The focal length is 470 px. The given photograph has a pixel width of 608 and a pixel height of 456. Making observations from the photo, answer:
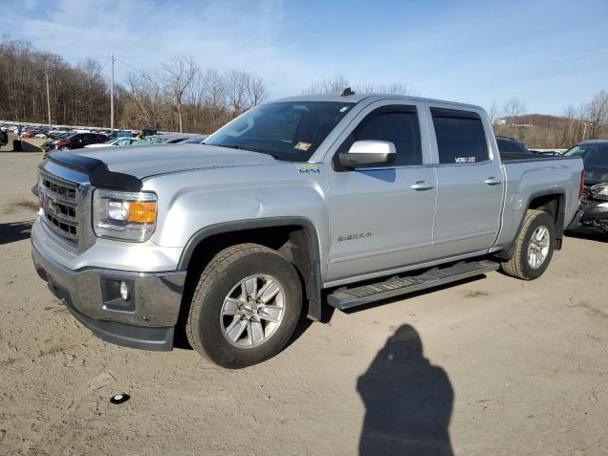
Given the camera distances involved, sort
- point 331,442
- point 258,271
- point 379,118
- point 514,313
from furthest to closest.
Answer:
1. point 514,313
2. point 379,118
3. point 258,271
4. point 331,442

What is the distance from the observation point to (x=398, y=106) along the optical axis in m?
4.23

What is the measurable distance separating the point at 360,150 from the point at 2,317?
10.8 feet

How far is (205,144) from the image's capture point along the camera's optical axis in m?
4.30

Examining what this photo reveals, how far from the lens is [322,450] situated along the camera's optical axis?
2593 mm

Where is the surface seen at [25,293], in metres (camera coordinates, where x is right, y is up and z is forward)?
(-2.71, -0.63, 4.57)

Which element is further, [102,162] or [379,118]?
[379,118]

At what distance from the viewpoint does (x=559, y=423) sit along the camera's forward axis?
2938mm

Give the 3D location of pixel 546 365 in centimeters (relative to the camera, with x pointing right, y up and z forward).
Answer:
(190, -108, 370)

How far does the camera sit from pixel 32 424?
266 centimetres

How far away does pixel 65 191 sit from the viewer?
3.18 m

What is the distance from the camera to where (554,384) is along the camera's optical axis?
342 cm

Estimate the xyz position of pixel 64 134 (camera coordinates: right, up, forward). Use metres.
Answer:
(-26.63, 10.42, 52.39)

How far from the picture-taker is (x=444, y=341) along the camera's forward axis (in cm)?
406

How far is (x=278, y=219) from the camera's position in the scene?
3.27 meters

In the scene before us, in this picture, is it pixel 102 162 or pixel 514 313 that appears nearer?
pixel 102 162

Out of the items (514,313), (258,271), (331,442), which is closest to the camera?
(331,442)

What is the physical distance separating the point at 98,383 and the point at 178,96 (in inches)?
1819

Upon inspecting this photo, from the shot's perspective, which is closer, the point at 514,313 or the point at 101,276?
the point at 101,276

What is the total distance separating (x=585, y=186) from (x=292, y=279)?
22.4 feet

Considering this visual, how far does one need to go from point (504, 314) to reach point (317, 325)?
1.94m

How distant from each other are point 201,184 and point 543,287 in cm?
460

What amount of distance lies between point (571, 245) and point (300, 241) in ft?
21.8
